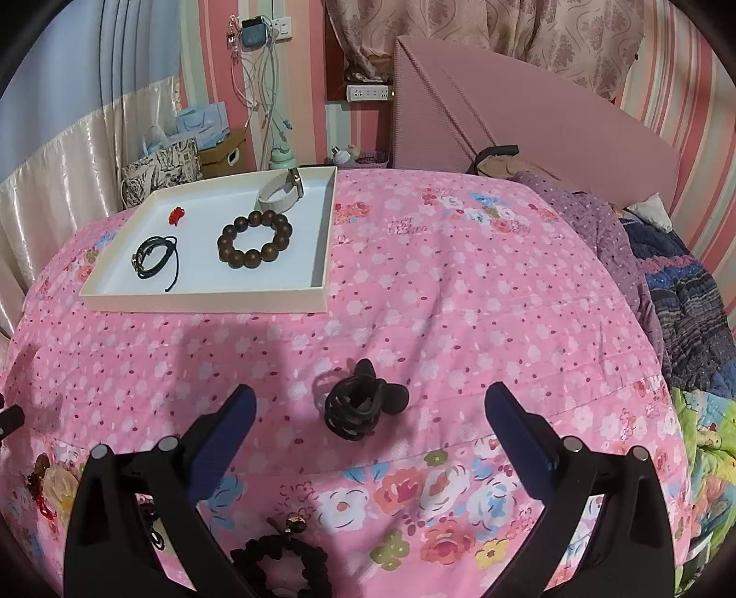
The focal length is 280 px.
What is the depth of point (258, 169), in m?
1.001
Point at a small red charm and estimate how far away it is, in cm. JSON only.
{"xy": [176, 215], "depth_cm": 34.4}
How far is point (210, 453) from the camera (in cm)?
6.7
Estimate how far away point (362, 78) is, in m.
0.770
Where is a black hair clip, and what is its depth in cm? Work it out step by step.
Pixel: (359, 405)
Endpoints: (340, 380), (379, 420)
Apparent span = sqrt((379 - 340)**2 + (420 - 380)**2) = 56 px
Real span ~ 3.6 cm
Depth = focal length * real span / apparent span = 280 * 3.6 / 56 = 18.0 cm
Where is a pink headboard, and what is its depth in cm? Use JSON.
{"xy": [506, 120], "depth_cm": 79.2}
